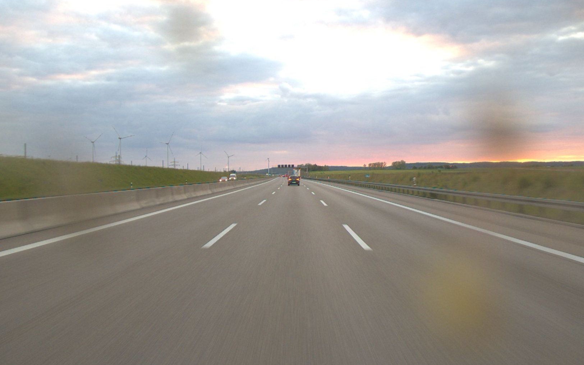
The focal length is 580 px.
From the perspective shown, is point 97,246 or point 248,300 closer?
point 248,300

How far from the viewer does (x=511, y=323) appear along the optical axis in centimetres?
597

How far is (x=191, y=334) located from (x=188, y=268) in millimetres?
3889

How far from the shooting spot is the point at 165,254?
11.1 meters

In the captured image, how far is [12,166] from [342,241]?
204ft

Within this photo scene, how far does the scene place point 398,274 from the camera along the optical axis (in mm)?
8990

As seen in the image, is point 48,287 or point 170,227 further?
point 170,227

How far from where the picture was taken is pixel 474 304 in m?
6.92

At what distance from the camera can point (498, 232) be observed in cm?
1575

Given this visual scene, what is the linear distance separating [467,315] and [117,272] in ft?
17.8

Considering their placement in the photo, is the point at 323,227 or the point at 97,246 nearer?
the point at 97,246

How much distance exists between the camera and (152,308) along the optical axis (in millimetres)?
6763

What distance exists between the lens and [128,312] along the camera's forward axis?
649 cm

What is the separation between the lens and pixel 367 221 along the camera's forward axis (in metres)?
19.4

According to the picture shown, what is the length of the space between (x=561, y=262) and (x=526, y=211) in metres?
13.5

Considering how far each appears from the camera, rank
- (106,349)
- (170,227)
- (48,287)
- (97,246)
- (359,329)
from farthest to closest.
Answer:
1. (170,227)
2. (97,246)
3. (48,287)
4. (359,329)
5. (106,349)

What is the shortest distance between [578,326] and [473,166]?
1432 inches

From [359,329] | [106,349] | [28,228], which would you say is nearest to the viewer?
[106,349]

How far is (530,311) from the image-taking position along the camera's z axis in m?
6.55

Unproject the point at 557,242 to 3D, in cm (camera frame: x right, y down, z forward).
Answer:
(614, 132, 1323)

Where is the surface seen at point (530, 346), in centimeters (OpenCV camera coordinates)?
(217, 141, 522)

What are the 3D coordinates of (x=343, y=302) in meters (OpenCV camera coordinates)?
(0.62, 1.38, 7.00)

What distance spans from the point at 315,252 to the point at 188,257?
2491 mm
